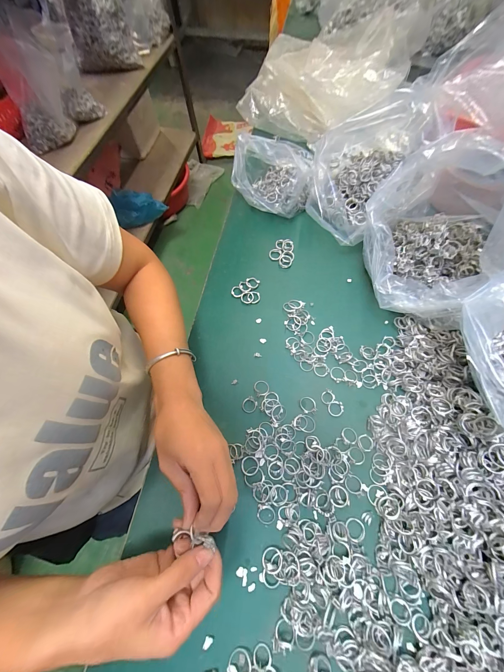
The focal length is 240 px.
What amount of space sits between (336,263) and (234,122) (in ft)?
5.405

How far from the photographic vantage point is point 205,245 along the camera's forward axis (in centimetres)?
132.8

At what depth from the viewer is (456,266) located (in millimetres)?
343

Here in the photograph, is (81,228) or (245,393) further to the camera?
(245,393)

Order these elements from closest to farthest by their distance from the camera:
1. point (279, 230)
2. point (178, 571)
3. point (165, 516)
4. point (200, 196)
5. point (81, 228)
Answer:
point (178, 571) → point (81, 228) → point (165, 516) → point (279, 230) → point (200, 196)

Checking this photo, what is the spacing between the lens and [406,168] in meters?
0.309

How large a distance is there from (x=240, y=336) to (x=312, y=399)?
0.139 meters

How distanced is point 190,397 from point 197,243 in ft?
4.038

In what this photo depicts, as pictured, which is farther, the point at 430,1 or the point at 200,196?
the point at 200,196

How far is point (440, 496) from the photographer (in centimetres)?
26.6

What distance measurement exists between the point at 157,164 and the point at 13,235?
1.371m

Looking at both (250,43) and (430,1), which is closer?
(430,1)

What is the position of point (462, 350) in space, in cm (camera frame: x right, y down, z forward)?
(27.9, 1.9, 32.5)

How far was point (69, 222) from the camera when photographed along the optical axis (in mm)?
219

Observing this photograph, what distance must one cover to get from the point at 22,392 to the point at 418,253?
0.478 metres

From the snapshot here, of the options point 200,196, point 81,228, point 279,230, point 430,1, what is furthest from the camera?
point 200,196

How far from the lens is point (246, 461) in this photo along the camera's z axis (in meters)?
0.310

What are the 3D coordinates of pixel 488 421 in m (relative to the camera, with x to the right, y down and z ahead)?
(0.244, 0.089, 0.253)

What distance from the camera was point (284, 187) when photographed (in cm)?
44.9

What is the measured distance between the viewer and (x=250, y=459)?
31.0 centimetres

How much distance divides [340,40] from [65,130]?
2.726ft

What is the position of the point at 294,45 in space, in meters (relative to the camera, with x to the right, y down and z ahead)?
(0.115, -0.787, 0.663)

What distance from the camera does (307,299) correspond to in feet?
1.322
